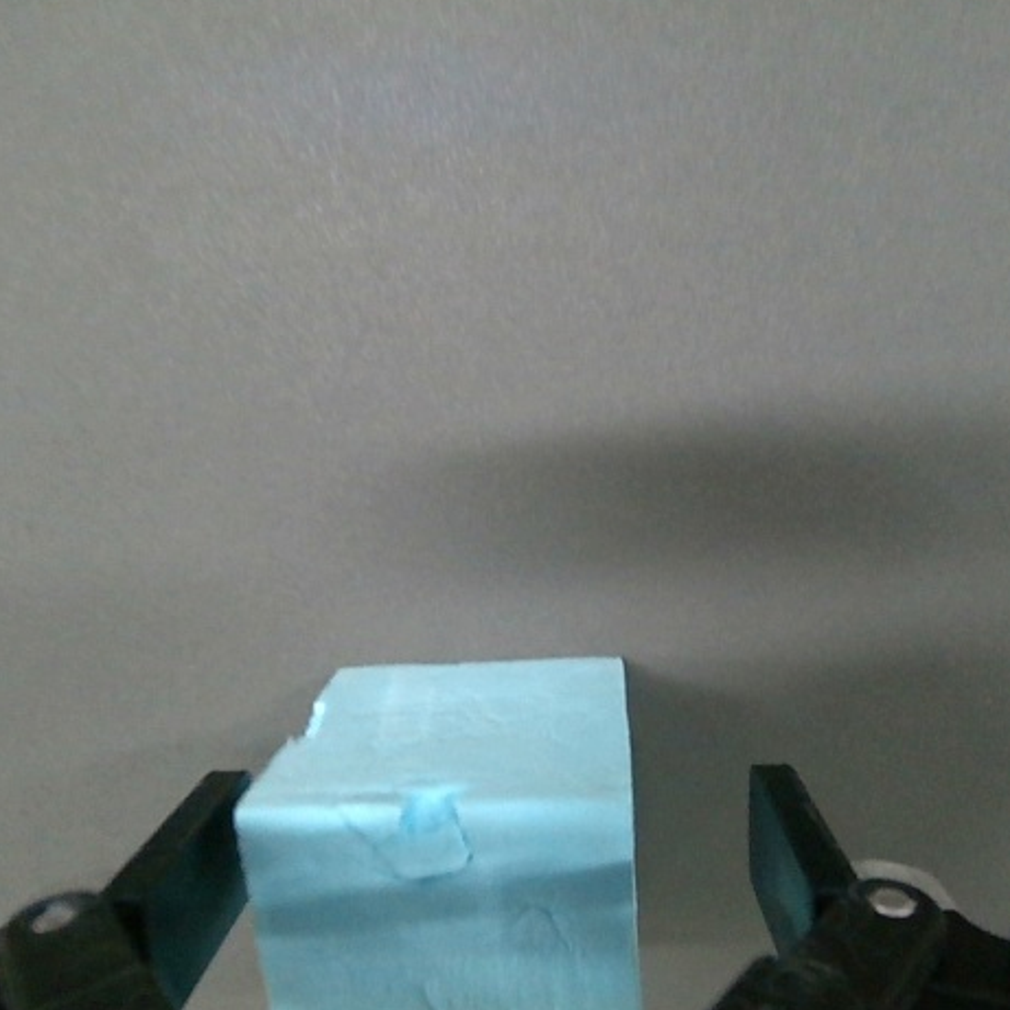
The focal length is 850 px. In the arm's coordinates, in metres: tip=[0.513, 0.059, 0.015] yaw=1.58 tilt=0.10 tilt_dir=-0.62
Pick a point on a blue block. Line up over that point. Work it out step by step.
Blue block: at (441, 844)
Spot straight below the gripper: (505, 823)
Offset right in the picture ≈ -0.004 m
Offset up in the picture ≈ 0.018 m (measured parallel to the ground, though from here the point appears below the landing spot)
Picture right, in the arm's axes = (cos(yaw), sin(yaw)) = (cos(1.58), sin(1.58)) = (-0.009, 1.000)
Picture up, in the arm's axes = (-sin(yaw), cos(yaw)) = (-1.000, -0.009)
Move = offset right × picture right + offset up × picture up = -0.004 × (-0.009, 1.000) + 0.018 × (-1.000, -0.009) = (-0.018, -0.004) m
New position = tip + move = (0.513, 0.059) + (-0.018, -0.004) = (0.495, 0.055) m
Distance to move = √((-0.018)² + (-0.004)²) = 0.018 m
Lined up before the move (within 0.02 m)? 0.018 < 0.02, so yes
